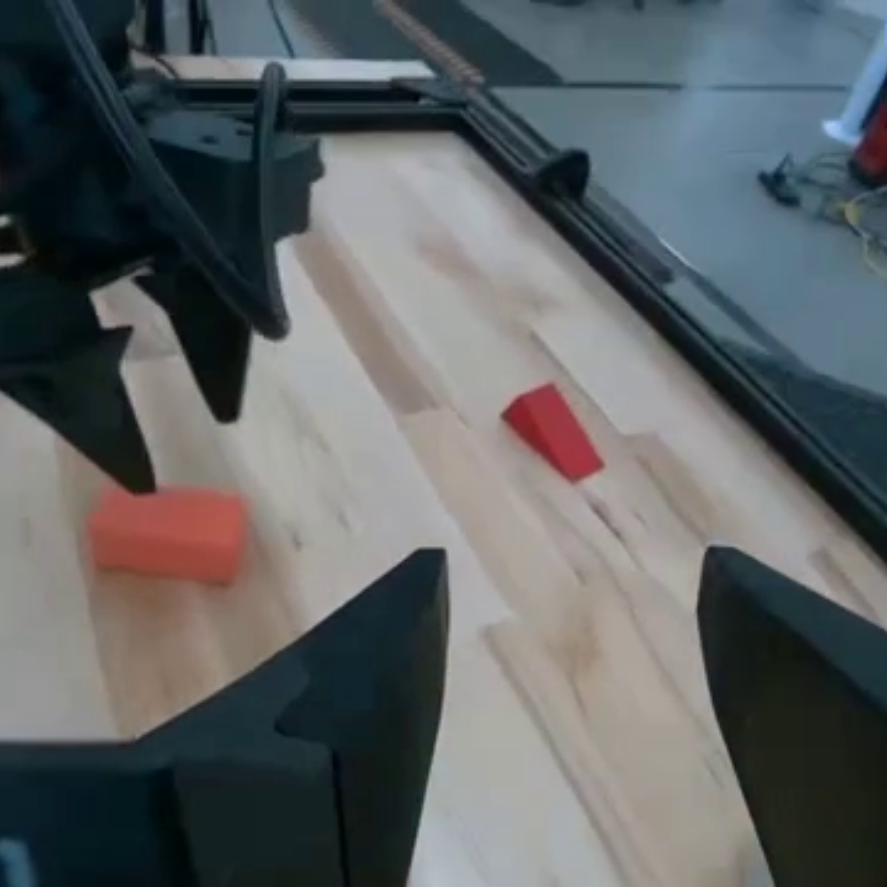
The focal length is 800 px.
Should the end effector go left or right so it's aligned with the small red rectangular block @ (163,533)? Left.
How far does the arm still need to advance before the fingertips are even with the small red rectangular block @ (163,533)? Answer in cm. ~21.3 centimetres.
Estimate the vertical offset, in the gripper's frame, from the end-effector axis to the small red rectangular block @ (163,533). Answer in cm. 9.9 centimetres down.
